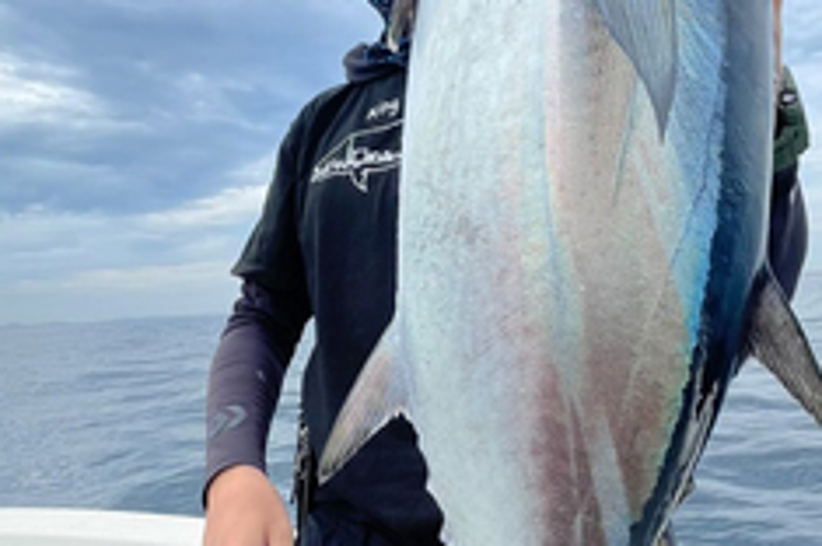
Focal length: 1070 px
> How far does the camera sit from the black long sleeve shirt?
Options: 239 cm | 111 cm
111 cm
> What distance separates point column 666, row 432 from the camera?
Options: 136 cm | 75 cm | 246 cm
75 cm
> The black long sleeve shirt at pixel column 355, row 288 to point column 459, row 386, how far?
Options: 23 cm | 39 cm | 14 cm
39 cm
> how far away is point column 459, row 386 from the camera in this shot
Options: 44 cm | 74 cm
74 cm
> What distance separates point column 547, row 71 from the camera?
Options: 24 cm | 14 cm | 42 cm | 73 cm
73 cm
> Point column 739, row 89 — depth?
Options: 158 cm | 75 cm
75 cm
